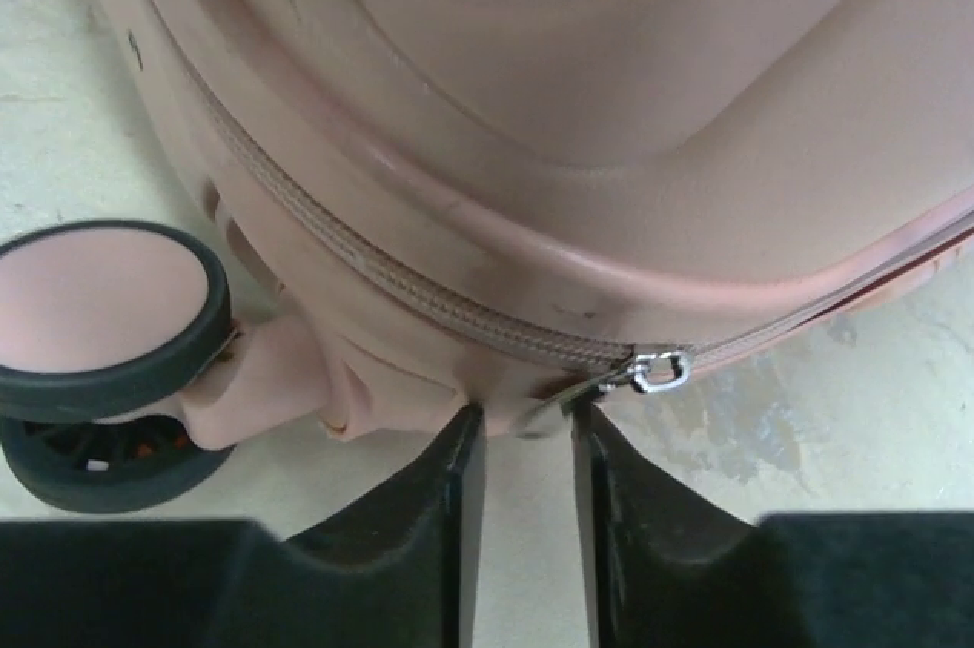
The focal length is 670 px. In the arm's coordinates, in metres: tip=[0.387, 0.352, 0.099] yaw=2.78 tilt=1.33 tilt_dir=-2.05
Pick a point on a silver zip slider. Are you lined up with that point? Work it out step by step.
Silver zip slider: at (653, 370)
Spot straight below the gripper: (529, 429)
Gap right in the picture ≈ 0.010 m
Gap up in the picture ≈ 0.004 m
Picture right, in the arm's axes = (cos(yaw), sin(yaw)) = (cos(2.78), sin(2.78)) = (-0.935, 0.354)
Picture up, in the arm's axes = (-sin(yaw), cos(yaw)) = (-0.354, -0.935)
Move = gap right × picture right + gap up × picture up = 0.010 × (-0.935, 0.354) + 0.004 × (-0.354, -0.935) = (-0.011, 0.000) m
Goal = tip + move = (0.387, 0.352) + (-0.011, 0.000) = (0.376, 0.352) m
Length of the move = √((-0.011)² + 0.000²) = 0.011 m
Lined up (within 0.02 m)? 0.011 < 0.02, so yes
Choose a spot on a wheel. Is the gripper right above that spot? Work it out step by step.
Wheel: at (97, 470)
Spot straight below the gripper: (529, 429)
Gap right in the picture ≈ -0.086 m
Gap up in the picture ≈ -0.007 m
Picture right, in the arm's axes = (cos(yaw), sin(yaw)) = (cos(2.78), sin(2.78)) = (-0.935, 0.354)
Picture up, in the arm's axes = (-sin(yaw), cos(yaw)) = (-0.354, -0.935)
Move = gap right × picture right + gap up × picture up = -0.086 × (-0.935, 0.354) + (-0.007) × (-0.354, -0.935) = (0.083, -0.024) m
Goal = tip + move = (0.387, 0.352) + (0.083, -0.024) = (0.470, 0.328) m
Length of the move = √(0.083² + (-0.024)²) = 0.086 m
Lined up (within 0.02 m)? 0.086 ≥ 0.02, so no
